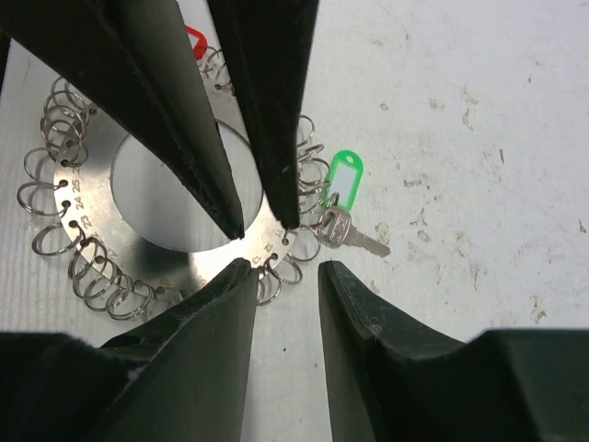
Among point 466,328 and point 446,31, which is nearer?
point 466,328

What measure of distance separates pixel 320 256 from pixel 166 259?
91 mm

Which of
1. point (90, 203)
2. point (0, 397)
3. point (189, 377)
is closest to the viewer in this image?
point (0, 397)

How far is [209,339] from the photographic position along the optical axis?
0.08m

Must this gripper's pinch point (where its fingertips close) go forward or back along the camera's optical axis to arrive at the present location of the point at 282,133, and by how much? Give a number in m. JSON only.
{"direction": "back", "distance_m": 0.057}

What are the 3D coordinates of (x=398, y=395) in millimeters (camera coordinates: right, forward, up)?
(13, 50, -22)

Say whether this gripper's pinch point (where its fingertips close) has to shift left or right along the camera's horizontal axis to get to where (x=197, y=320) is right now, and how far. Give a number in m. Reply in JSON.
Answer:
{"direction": "left", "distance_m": 0.018}

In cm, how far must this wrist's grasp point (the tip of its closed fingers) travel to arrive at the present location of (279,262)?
8.7

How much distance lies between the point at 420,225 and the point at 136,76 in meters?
0.23

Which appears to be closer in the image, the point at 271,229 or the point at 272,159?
the point at 272,159

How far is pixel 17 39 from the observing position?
0.07 meters

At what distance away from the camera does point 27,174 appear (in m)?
0.21

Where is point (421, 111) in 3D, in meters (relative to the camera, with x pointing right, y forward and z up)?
(0.098, 0.308, 0.084)

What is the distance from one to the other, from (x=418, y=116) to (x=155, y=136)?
0.850ft

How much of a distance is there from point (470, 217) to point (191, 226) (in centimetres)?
20.0

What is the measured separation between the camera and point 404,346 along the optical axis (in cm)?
7.0

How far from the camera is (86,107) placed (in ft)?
0.73

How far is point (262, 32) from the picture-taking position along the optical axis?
7.1 cm

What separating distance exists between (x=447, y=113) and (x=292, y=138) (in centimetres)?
26.2

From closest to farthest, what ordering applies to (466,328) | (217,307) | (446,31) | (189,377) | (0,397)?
(0,397), (189,377), (217,307), (466,328), (446,31)

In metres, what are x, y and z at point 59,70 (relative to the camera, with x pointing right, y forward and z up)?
(-0.042, 0.071, 0.027)

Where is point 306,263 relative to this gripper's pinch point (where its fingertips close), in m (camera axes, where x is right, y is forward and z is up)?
(0.011, 0.092, -0.008)

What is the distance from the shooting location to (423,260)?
0.885 feet

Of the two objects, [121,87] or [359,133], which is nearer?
[121,87]

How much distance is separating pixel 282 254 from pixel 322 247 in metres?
0.03

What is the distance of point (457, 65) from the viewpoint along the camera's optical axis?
33.7cm

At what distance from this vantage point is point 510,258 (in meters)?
0.29
